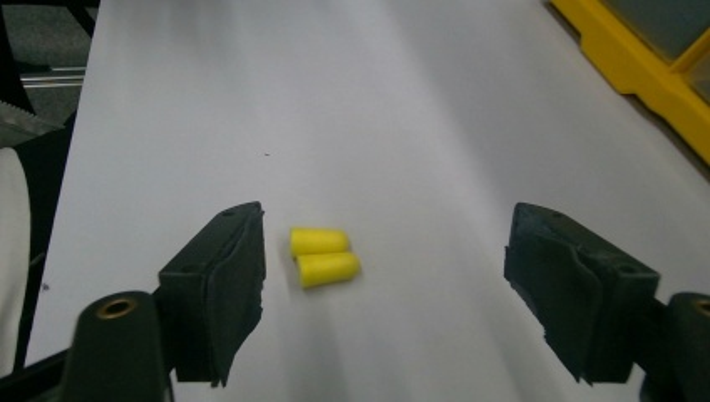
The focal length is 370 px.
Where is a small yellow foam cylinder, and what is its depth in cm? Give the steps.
Pixel: (327, 268)
Edges: (300, 272), (358, 261)
Apparent size = sqrt((358 - 300)**2 + (272 - 261)**2) = 59 px
Physical size ~ 2.4 cm
Distance = focal length * physical size / apparent size = 370 * 2.4 / 59 = 15.1 cm
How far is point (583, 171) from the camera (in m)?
0.203
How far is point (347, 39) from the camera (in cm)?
24.3
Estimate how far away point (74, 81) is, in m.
1.127
